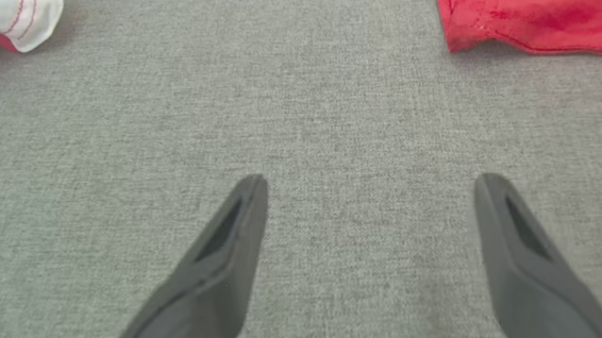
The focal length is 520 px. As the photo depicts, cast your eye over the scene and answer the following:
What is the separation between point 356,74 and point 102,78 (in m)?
0.110

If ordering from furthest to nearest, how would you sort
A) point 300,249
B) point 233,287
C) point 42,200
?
point 42,200
point 300,249
point 233,287

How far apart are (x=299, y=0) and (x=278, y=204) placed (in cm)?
12.7

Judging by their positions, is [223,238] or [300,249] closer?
[223,238]

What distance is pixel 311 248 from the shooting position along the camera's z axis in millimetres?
166

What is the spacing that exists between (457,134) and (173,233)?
0.106 meters

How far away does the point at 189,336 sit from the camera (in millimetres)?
76

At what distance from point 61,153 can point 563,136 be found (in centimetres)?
18.9

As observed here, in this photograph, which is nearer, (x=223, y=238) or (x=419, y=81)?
(x=223, y=238)

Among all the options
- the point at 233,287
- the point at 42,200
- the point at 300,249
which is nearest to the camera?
the point at 233,287

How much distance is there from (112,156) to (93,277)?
0.051 m

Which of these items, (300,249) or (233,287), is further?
(300,249)

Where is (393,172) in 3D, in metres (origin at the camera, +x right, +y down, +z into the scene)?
(0.032, 0.001, 0.180)

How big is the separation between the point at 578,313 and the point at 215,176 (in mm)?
140

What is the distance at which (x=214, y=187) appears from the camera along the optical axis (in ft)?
0.612

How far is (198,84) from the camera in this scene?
22.3cm

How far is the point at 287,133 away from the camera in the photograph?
0.650 ft

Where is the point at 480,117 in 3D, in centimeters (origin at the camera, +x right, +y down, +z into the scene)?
(6.8, -2.0, 19.2)

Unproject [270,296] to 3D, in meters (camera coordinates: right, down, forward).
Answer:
(-0.009, 0.039, 0.158)

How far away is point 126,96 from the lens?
22.4 cm

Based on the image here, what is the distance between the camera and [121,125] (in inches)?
8.35

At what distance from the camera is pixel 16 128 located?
0.717 feet

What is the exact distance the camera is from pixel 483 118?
0.191 metres
